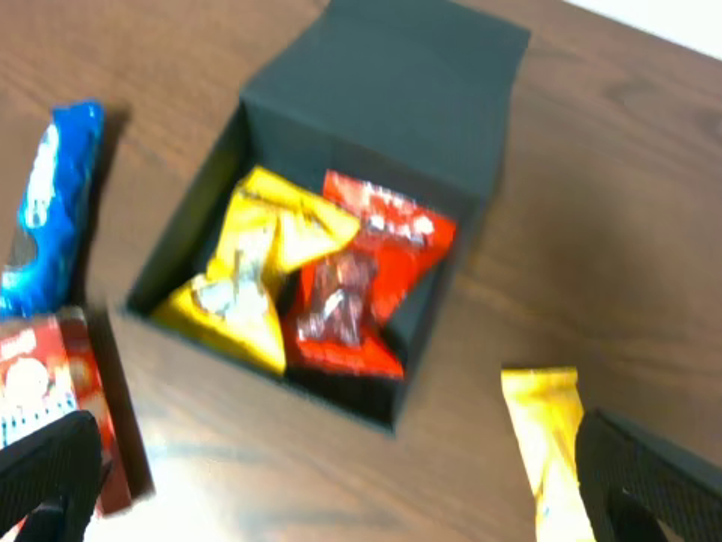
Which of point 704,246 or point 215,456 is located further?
point 704,246

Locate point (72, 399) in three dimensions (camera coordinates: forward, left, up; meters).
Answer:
(0.319, 0.196, -0.088)

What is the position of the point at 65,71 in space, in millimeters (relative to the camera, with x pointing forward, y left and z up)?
(432, 274, 185)

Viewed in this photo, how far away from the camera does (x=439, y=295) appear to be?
39.3 cm

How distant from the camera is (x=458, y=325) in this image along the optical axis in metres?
0.409

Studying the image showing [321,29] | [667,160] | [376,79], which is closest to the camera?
[376,79]

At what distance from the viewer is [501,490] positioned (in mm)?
378

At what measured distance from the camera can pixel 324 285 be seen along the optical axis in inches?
14.14

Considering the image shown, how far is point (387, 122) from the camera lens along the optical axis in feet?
1.230

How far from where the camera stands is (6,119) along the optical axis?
0.411m

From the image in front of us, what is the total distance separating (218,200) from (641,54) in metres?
0.444

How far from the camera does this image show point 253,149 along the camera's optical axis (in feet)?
1.347

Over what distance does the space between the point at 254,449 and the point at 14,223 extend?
274 mm

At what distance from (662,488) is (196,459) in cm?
35.0

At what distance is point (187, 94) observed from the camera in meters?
0.439

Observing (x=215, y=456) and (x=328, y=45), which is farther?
(x=328, y=45)

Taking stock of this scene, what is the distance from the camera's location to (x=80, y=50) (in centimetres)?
44.0

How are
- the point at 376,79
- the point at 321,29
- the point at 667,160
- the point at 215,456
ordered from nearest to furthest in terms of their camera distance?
the point at 215,456 < the point at 376,79 < the point at 321,29 < the point at 667,160

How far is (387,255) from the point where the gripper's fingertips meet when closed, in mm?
278

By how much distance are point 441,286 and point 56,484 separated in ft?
1.100

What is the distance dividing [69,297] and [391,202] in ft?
0.884

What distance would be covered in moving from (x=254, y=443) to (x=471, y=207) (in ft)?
0.787

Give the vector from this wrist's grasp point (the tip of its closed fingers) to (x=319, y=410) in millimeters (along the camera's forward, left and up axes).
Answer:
(283, 26, -74)

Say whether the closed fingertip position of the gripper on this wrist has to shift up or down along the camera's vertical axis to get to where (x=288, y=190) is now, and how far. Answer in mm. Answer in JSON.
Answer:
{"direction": "up", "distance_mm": 98}

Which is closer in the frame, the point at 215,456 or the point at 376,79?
the point at 215,456

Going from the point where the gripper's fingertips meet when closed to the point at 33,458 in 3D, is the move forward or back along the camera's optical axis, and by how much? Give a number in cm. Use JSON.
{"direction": "back", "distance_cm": 1.8}

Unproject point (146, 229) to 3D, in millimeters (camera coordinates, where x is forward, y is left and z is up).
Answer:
(400, 181, 35)
